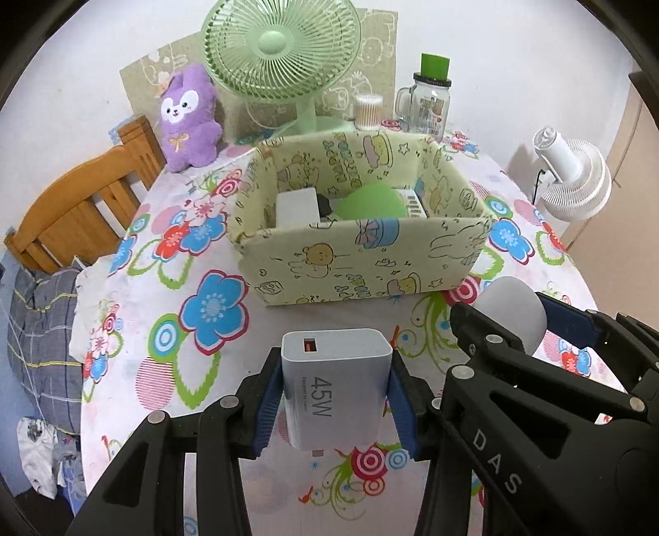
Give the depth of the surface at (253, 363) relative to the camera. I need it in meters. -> 0.212m
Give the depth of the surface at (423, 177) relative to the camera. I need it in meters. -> 0.263m
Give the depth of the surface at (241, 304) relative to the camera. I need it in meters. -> 0.245m
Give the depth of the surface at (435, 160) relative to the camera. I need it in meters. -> 0.226m
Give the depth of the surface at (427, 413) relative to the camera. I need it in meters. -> 0.066m
